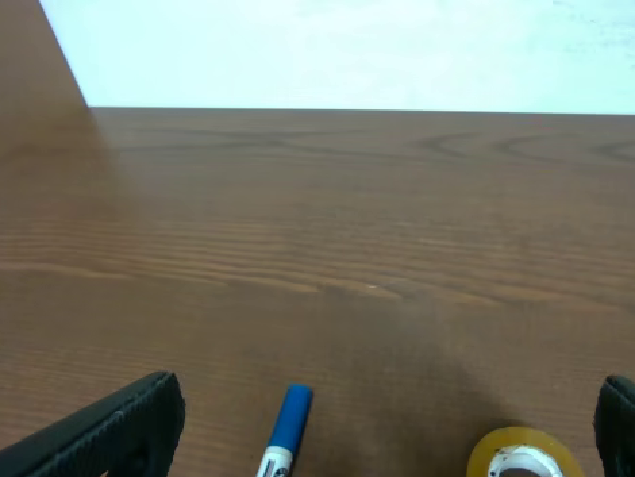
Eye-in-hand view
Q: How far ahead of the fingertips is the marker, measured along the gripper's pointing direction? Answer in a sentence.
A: Depth-wise, along the approach, the marker lies in front of the fingers by 4 inches.
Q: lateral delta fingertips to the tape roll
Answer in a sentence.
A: Measured left/right from the fingertips, the tape roll sits 3 inches to the right.
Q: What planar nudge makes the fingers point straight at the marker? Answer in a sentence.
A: The in-plane displacement between the gripper axis and the marker amounts to 2 inches to the left and 5 inches down.
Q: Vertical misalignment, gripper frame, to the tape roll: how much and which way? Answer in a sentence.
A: According to the wrist camera, the tape roll sits relative to the claw's center line at 5 inches down.
